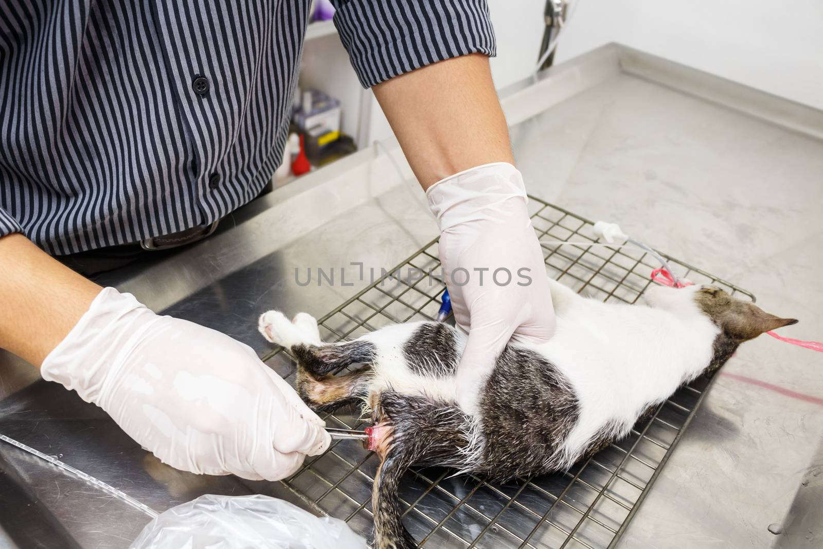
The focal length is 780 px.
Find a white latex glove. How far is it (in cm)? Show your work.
Position in the image: (186, 392)
Endpoints: (68, 335), (322, 451)
Size in the image = sqrt((322 - 68)^2 + (451 - 335)^2) = 279 px
True size ≈ 17.0 cm
Distance = focal length * true size / size in the image = 780 * 17.0 / 279 = 47.5 cm
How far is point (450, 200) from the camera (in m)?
0.60
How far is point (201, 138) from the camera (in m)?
0.54
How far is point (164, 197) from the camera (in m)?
0.57
